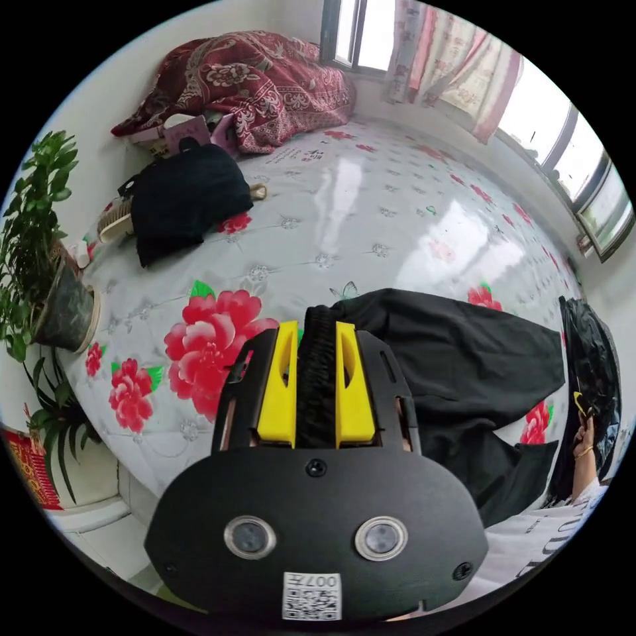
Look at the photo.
<question>Which of the surface at [382, 197] or the surface at [209, 342] is the shorter distance from the camera?</question>
<answer>The surface at [209, 342].</answer>
<question>If you measured straight from the surface at [209, 342] to the surface at [382, 197] with a ruler, what would you get?</question>
<answer>50.2 centimeters.</answer>
<question>Compute the depth of the surface at [202, 329] in camera coordinates.</question>
<answer>25.0 centimeters.</answer>
<question>Quick check: how far is the surface at [202, 329] from the surface at [232, 178]?</question>
<answer>29.4 centimeters.</answer>
<question>What distance is there between the surface at [360, 267] and the surface at [182, 240]?</question>
<answer>32.4 centimeters.</answer>
